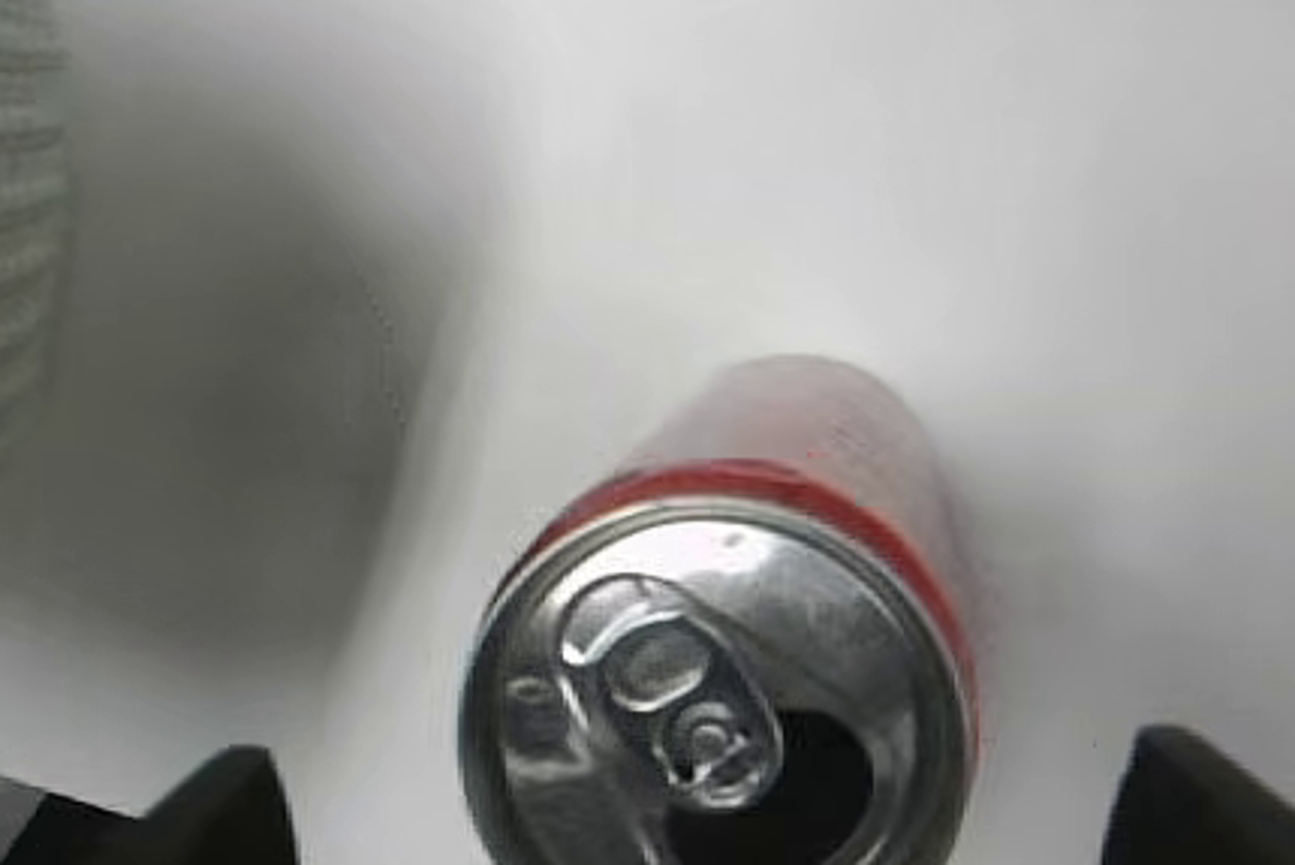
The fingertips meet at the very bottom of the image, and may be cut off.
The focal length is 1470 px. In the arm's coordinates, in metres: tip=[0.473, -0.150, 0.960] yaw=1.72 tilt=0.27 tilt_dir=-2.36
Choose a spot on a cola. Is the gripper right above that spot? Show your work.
Cola: at (727, 727)
Going straight down, the gripper lands at: (745, 732)
Gap right in the picture ≈ -0.002 m
Gap up in the picture ≈ 0.001 m
Picture right, in the arm's axes = (cos(yaw), sin(yaw)) = (cos(1.72), sin(1.72)) = (-0.149, 0.989)
Picture up, in the arm's axes = (-sin(yaw), cos(yaw)) = (-0.989, -0.149)
Move = gap right * picture right + gap up * picture up = -0.002 * (-0.149, 0.989) + 0.001 * (-0.989, -0.149) = (-0.001, -0.002) m
Target = tip + move = (0.473, -0.150) + (-0.001, -0.002) = (0.472, -0.152) m
Length of the move = sqrt((-0.001)^2 + (-0.002)^2) = 0.002 m
Lined up (within 0.02 m)? 0.002 < 0.02, so yes
